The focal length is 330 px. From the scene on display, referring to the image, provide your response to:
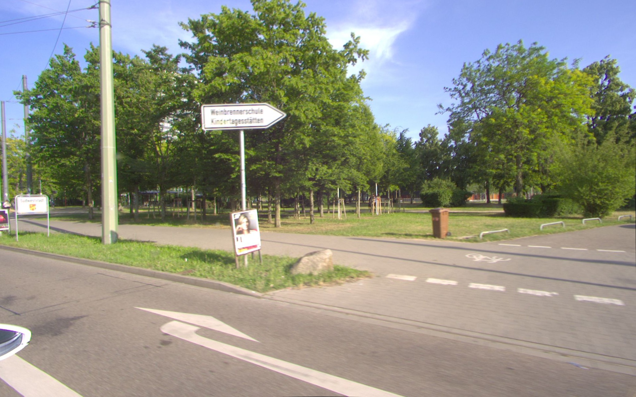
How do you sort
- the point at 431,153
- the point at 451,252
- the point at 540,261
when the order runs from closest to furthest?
the point at 540,261, the point at 451,252, the point at 431,153

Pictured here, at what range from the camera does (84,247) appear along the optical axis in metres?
9.96

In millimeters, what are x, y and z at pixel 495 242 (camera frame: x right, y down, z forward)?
(5196, 1071, 9542)

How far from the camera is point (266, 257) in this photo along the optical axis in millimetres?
7874

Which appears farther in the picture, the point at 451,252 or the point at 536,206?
the point at 536,206

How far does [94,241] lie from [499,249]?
12.9 m

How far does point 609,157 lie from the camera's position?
1723cm

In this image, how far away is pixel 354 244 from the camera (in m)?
9.41

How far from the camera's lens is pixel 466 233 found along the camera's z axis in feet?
38.5

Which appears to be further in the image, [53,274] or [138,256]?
[138,256]

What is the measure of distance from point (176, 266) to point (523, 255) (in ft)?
26.2

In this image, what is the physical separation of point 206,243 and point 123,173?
44.5 ft

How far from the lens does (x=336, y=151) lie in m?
15.8

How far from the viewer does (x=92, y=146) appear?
2246 centimetres

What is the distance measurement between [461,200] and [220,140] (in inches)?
1323

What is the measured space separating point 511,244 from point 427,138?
42863mm

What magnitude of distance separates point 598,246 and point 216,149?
44.4 ft

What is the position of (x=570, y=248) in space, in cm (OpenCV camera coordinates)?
(650, 108, 838)

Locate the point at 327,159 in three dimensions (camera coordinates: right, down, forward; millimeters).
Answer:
(380, -1868, 13945)

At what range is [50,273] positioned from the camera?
738cm

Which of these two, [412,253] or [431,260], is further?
[412,253]

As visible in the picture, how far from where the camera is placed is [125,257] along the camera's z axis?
8.32m

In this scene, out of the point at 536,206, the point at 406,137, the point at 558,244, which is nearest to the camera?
the point at 558,244
